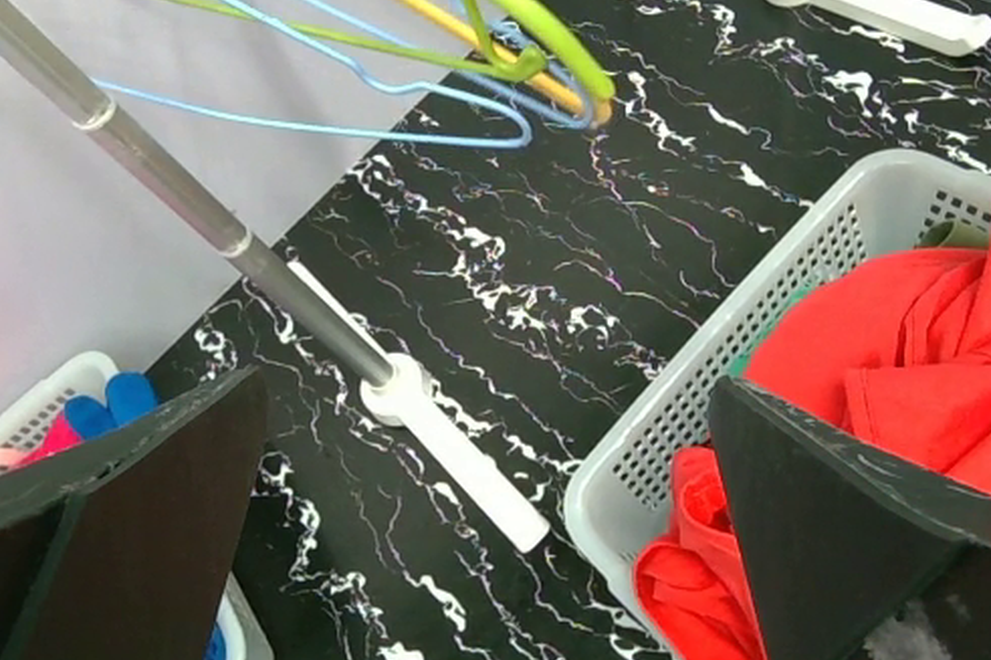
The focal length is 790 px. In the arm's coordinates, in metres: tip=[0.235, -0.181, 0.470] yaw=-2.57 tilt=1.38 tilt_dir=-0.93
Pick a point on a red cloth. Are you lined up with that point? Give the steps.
Red cloth: pixel (983, 364)
Where the gripper would land, going straight down: (684, 608)
Gap right in the image: about 0.150 m
Gap up in the image: about 0.085 m
Image right, in the arm's axes = (cos(yaw), sin(yaw)) = (cos(-2.57), sin(-2.57)) = (-0.841, -0.541)
Image up, in the arm's axes = (-sin(yaw), cos(yaw)) = (0.541, -0.841)
Move = gap right * image right + gap up * image up = 0.150 * (-0.841, -0.541) + 0.085 * (0.541, -0.841) = (-0.080, -0.153) m
New position = tip + move = (0.235, -0.181) + (-0.080, -0.153) = (0.155, -0.334) m
Length of the move = sqrt((-0.080)^2 + (-0.153)^2) = 0.173 m
Lined up (within 0.02 m)? 0.173 >= 0.02, so no
